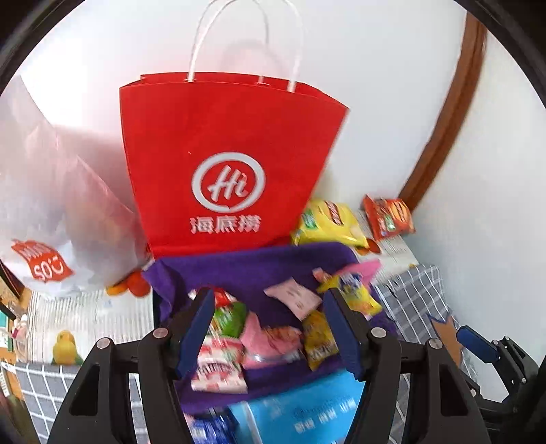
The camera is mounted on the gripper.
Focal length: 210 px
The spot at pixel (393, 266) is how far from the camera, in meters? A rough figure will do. It's about 0.42 m away.
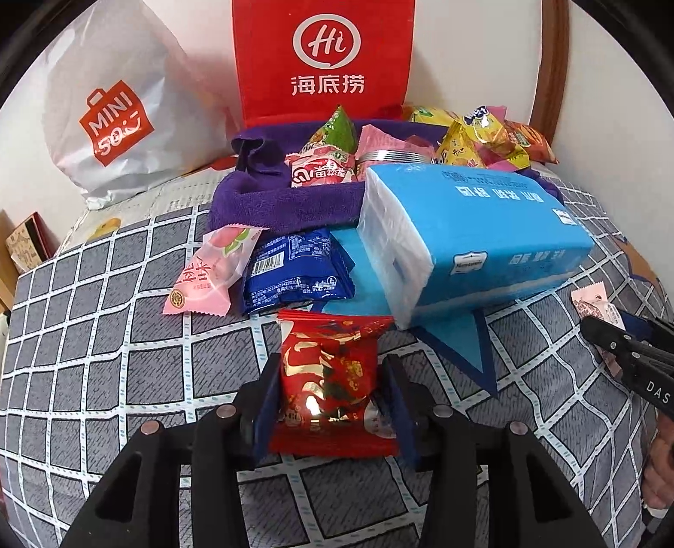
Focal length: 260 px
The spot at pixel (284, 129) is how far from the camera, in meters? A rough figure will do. It's about 0.30 m away.
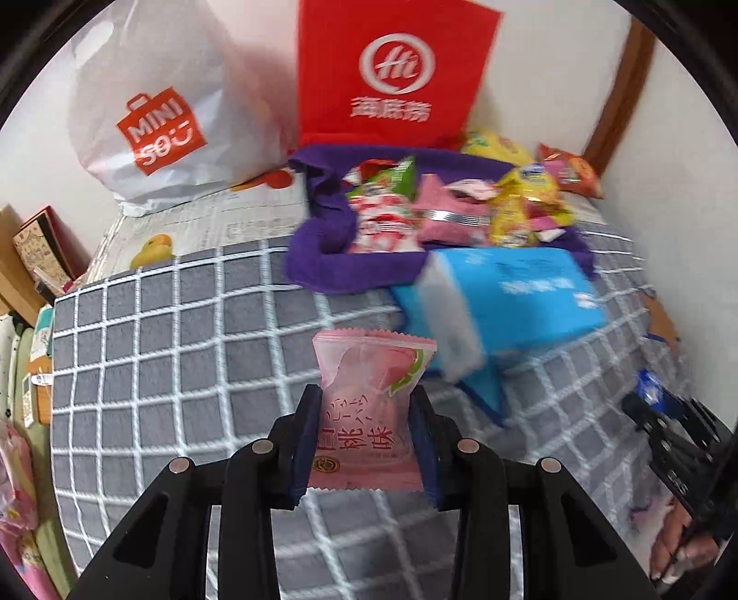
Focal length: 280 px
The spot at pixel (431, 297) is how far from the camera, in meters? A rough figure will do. It's about 0.21 m away.
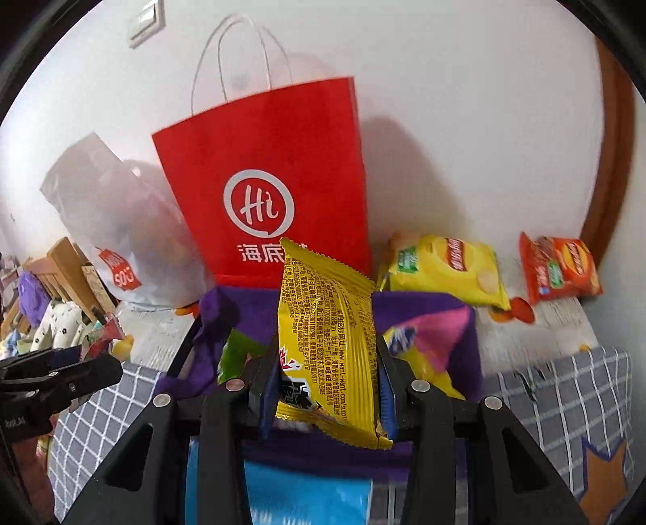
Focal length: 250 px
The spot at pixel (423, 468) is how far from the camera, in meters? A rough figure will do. It's about 0.04 m away.
